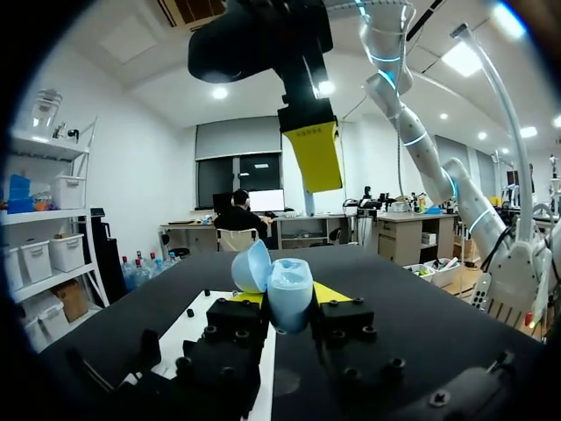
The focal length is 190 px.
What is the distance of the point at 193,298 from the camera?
306mm

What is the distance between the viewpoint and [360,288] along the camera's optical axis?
0.335 m

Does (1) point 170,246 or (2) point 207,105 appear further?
(1) point 170,246

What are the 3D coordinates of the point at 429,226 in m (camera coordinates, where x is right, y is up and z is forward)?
(1.644, -0.147, 1.711)

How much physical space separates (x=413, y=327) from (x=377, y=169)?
113.20 inches

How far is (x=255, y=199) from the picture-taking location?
253.7cm

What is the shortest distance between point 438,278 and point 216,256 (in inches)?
68.15

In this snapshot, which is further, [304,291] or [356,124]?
[356,124]

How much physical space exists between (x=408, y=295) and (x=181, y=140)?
3689mm

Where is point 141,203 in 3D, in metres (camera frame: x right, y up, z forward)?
(-1.940, 0.146, 1.856)

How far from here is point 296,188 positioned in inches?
108.63

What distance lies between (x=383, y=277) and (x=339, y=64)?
219.2 centimetres

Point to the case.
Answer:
[280, 284]

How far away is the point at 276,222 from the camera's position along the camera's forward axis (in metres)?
2.394

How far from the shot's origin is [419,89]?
159.0 cm

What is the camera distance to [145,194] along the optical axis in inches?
76.83

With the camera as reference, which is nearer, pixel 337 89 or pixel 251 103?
pixel 337 89

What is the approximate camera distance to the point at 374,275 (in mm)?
388
